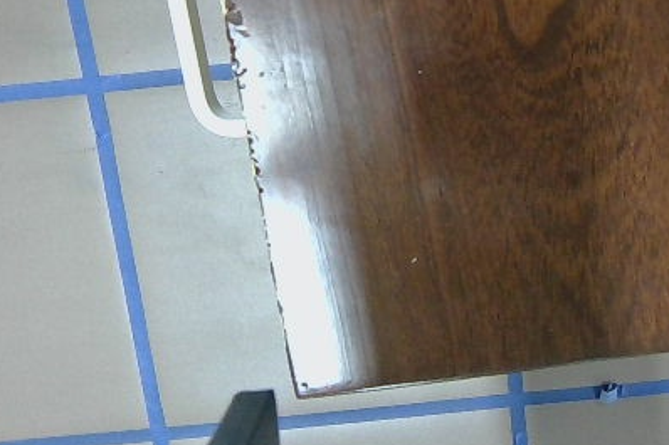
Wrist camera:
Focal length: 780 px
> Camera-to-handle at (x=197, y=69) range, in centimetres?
roughly 31.7 cm
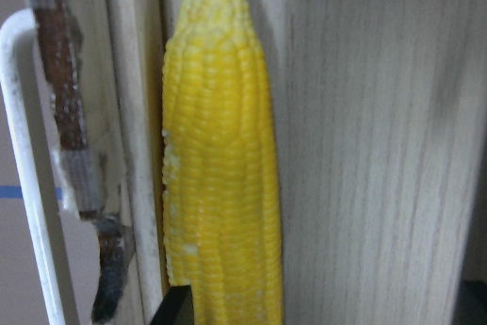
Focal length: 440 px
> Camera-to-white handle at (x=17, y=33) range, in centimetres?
roughly 15.6 cm
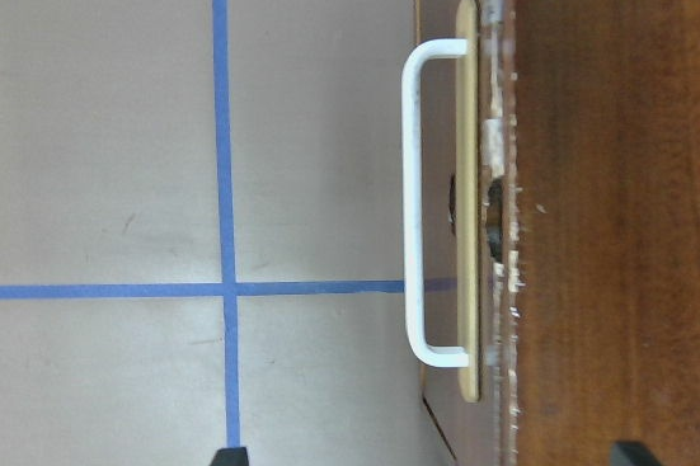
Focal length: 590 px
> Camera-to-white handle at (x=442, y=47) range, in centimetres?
roughly 28.8 cm
